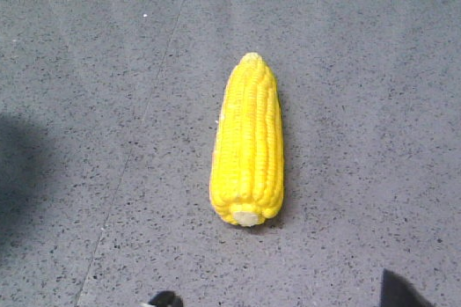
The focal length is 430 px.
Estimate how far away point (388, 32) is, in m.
0.475
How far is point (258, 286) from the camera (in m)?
0.280
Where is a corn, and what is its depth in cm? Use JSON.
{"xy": [246, 175], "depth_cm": 28.0}
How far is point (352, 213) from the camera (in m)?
0.320
